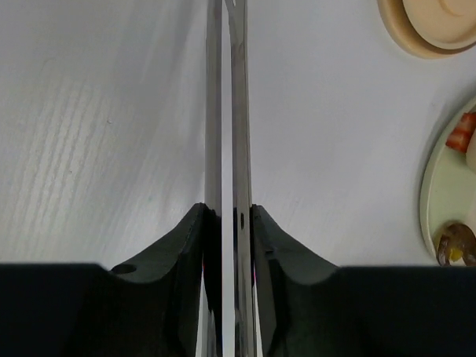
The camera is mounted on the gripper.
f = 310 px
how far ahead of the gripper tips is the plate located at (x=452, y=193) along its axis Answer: around 8.6 cm
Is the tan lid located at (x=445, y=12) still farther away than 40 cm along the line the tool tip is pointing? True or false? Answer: false
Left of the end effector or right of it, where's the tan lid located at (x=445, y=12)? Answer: right
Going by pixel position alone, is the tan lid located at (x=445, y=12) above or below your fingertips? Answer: above
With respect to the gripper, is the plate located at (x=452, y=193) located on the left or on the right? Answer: right
